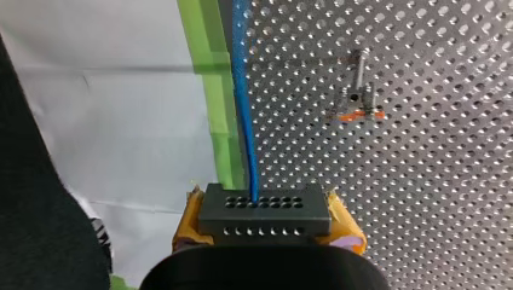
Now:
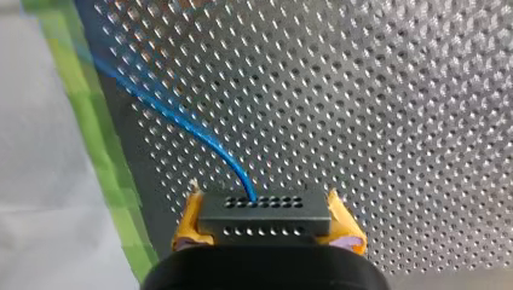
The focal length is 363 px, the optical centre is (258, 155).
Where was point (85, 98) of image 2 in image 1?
[223, 138]
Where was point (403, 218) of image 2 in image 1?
[474, 268]
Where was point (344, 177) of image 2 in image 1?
[425, 226]
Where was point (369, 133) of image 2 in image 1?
[454, 195]
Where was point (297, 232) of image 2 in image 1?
moved
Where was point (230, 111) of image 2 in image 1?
[335, 162]
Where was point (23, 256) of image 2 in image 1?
[146, 245]
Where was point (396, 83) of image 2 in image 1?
[484, 159]
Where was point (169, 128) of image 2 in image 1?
[283, 168]
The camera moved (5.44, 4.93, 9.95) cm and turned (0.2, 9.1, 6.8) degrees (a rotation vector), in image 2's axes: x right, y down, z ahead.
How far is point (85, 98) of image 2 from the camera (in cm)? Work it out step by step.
Match in image 1: (223, 138)
Lens distortion: small
With the camera's turn undone = (223, 138) rotated by (-0.2, -9.1, -6.8) degrees = (162, 147)
Disparity in x = 162 - 85 = 77 px
Pixels from centre = 162 - 258 = -96 px
Depth = (focal length * move right - pixels from centre * move ahead) / disparity = (363 * 5.44 - (-96) * 9.95) / 77 = (1974.72 - (-955.2)) / 77 = 2929.92 / 77 = 38.1 cm
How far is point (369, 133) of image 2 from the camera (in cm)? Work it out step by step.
Match in image 1: (454, 195)
Lens distortion: small
With the camera's turn undone = (454, 195) rotated by (-0.2, -9.1, -6.8) degrees = (388, 175)
Disparity in y = 175 - 133 = 42 px
Pixels from centre = 175 - 155 = 20 px
Depth = (focal length * move down - pixels from centre * move ahead) / disparity = (363 * 4.93 - 20 * 9.95) / 42 = (1789.59 - 199) / 42 = 1590.59 / 42 = 37.9 cm
